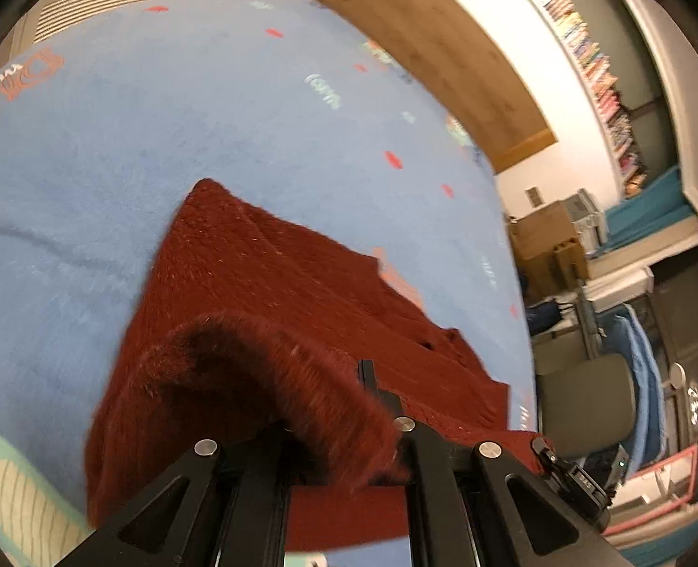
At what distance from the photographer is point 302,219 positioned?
0.32 metres

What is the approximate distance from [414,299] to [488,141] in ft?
4.93

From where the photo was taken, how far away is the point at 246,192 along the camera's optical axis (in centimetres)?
28.1

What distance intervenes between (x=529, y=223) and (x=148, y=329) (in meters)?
2.17

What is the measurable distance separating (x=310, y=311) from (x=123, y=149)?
0.825 ft

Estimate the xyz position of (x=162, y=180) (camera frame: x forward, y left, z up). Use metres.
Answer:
(0.218, 0.177, 0.100)

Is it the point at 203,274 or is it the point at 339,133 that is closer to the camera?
the point at 203,274

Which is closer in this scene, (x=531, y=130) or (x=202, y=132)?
(x=202, y=132)

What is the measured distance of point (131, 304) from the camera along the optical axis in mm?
171

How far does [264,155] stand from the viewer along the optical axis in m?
0.32

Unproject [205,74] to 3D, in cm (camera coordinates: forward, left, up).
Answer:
(29.7, 20.7, 30.9)

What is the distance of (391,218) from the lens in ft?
1.50

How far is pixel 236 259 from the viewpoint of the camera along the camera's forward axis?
0.742 ft

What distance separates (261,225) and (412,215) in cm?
33.6

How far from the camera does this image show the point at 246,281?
8.77 inches

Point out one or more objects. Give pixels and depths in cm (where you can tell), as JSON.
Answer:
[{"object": "wooden headboard", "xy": [441, 64], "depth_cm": 112.9}, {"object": "dark red knitted sweater", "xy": [269, 278], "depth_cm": 23.5}, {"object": "blue patterned bedspread", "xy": [111, 134]}, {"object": "grey chair", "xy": [585, 403]}]

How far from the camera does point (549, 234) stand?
1529 mm

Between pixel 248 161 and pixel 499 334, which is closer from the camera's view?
pixel 248 161
